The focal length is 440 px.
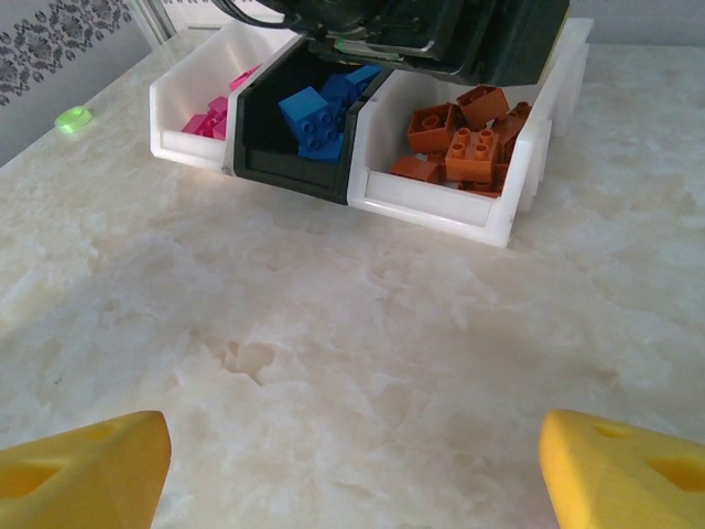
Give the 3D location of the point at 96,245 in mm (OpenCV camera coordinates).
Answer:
(-248, -23, 417)

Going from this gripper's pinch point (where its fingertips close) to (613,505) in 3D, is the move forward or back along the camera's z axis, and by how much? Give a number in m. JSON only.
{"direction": "back", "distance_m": 0.024}

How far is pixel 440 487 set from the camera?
0.222 m

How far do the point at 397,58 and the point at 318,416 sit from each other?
0.198 m

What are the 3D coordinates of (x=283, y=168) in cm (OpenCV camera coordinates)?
(-5.7, -8.3, 35.6)

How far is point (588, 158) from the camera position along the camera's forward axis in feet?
1.098

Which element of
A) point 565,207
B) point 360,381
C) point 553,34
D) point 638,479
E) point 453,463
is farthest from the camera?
point 565,207

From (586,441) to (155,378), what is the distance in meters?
0.296

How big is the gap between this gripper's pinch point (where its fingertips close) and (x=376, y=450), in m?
0.163

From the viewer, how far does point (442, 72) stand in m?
0.173

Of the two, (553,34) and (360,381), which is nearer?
(553,34)

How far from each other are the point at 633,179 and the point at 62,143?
65.1 centimetres

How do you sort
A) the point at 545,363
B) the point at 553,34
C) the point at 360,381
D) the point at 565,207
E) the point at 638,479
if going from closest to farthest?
the point at 638,479, the point at 553,34, the point at 545,363, the point at 360,381, the point at 565,207

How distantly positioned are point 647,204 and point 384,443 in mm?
240

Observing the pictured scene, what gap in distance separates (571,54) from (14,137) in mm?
728

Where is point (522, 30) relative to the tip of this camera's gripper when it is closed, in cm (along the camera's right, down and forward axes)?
(6.6, -12.9, 7.6)

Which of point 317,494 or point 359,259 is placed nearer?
point 317,494

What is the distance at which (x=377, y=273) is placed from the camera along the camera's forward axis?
0.316 m

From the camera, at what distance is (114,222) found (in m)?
0.434

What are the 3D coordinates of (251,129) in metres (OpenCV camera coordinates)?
(-0.087, -0.121, 0.373)

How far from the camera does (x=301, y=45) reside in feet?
1.298

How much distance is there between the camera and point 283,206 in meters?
0.386

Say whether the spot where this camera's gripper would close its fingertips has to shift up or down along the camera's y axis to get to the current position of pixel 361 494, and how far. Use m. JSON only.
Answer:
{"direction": "down", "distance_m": 0.085}

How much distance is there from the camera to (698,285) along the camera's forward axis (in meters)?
0.254

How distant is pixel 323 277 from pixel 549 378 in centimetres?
16.6

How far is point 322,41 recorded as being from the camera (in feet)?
0.677

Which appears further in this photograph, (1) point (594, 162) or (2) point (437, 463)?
(1) point (594, 162)
